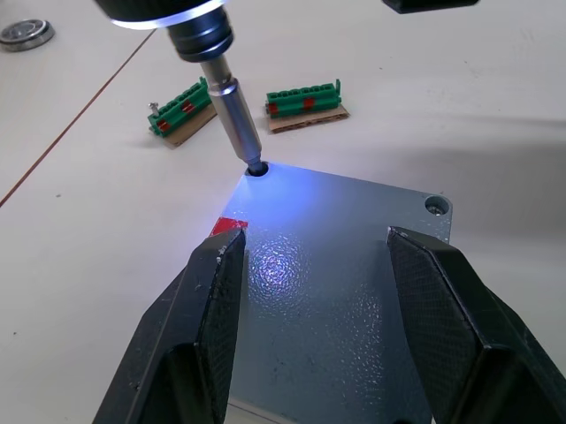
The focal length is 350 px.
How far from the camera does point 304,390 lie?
82 millimetres

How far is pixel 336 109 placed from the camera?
22.5cm

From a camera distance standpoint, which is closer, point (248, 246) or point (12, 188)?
point (248, 246)

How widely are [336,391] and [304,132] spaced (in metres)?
0.167

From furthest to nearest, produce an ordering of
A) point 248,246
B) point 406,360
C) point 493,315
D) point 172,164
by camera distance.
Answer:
point 172,164 > point 248,246 > point 406,360 > point 493,315

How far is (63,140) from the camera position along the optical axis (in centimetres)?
23.9

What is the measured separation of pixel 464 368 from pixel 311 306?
0.042 metres

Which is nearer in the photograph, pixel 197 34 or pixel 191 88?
pixel 197 34

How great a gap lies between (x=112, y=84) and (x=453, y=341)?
0.300m

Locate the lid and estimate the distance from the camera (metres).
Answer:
[340, 292], 0.096 metres

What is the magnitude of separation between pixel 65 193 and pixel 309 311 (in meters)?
0.184

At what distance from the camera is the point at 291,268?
0.101 meters

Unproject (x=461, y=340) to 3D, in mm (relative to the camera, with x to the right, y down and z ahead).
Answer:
(31, 22, 60)

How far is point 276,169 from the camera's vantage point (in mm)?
124

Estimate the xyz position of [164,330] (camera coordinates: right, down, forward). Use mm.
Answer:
(-20, 20, 59)

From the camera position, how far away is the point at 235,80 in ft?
0.318

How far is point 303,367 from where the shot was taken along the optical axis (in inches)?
3.37

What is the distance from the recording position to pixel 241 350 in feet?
0.293
